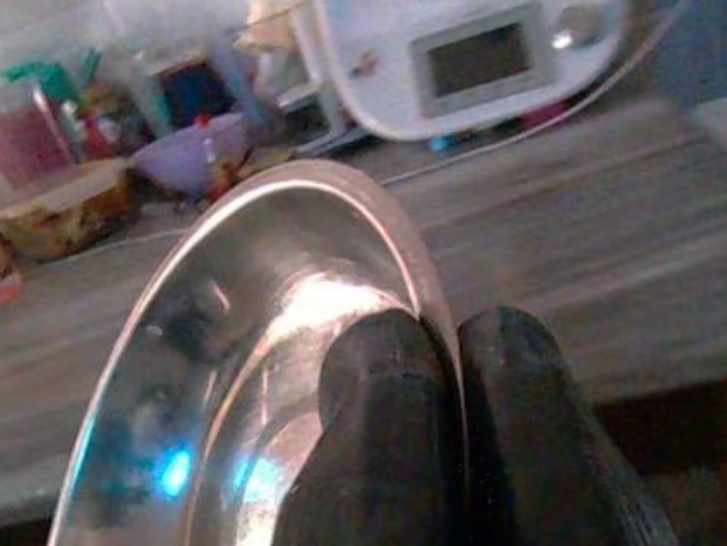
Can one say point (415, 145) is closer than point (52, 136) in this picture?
Yes

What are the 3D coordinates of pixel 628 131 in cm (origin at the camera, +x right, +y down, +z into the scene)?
(19.9, -10.6, 51.2)

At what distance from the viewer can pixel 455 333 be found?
0.303 ft

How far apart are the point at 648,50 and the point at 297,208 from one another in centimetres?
52.8

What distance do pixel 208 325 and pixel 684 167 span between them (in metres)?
0.336

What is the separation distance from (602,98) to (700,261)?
0.325m

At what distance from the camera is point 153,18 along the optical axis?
2.942ft

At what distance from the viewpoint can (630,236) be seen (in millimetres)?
360

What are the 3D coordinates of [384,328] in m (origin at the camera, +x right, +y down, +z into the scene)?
(0.003, 0.007, 0.091)

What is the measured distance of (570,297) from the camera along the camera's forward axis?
12.76 inches

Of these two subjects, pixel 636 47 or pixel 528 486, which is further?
pixel 636 47

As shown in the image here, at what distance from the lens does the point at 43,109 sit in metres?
0.779

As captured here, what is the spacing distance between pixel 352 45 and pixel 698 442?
19.73 inches

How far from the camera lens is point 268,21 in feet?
2.739

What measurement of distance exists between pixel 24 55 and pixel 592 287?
87.4 centimetres

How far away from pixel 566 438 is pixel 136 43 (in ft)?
3.122

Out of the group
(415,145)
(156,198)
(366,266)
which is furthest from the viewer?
(156,198)

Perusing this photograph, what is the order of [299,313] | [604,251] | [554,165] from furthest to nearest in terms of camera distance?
[554,165] → [604,251] → [299,313]

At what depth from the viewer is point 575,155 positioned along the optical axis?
50.2cm

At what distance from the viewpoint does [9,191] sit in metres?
0.757

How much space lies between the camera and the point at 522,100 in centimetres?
58.8

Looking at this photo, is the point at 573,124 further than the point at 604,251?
Yes

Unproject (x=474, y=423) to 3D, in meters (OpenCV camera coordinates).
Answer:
(0.012, 0.017, 0.075)
